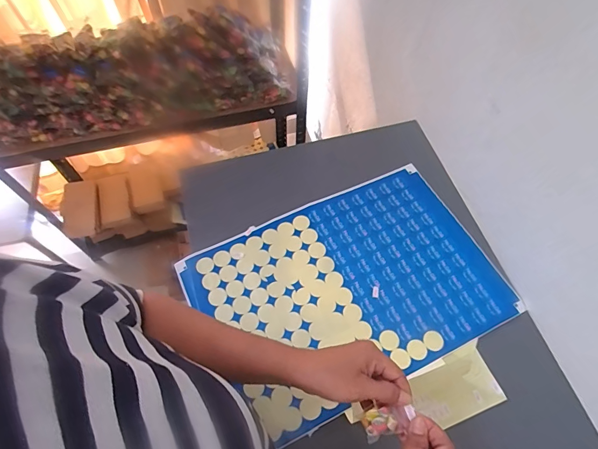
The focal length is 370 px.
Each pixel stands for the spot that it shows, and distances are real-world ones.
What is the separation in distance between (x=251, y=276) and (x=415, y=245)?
279 mm

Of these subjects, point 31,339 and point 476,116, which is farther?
point 476,116

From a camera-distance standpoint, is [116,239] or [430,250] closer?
[430,250]

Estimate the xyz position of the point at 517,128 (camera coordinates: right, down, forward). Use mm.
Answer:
(320, -140, 549)

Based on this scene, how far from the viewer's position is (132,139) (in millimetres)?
1015

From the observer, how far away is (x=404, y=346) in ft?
1.795

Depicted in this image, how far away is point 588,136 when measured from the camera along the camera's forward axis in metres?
0.503

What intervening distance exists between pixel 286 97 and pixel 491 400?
848 mm

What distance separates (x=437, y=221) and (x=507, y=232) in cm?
10.9

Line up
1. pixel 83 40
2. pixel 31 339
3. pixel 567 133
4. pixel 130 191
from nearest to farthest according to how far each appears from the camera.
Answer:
pixel 31 339 < pixel 567 133 < pixel 83 40 < pixel 130 191

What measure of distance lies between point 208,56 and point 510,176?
2.564ft

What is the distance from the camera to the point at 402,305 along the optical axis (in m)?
0.578

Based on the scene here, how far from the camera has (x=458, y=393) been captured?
0.520 m

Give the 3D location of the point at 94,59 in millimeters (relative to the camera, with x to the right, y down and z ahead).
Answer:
(-511, -411, 931)

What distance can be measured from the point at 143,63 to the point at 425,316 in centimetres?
90.8

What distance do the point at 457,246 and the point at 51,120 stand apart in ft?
3.232

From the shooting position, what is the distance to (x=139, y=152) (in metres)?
1.450

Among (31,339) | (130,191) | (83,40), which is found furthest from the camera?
(130,191)

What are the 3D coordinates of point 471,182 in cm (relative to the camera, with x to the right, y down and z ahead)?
(29.3, -7.2, 63.6)

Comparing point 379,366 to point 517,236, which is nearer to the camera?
point 379,366

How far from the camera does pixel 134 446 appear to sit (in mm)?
216

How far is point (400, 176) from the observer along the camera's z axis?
705 millimetres

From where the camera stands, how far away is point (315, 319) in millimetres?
566
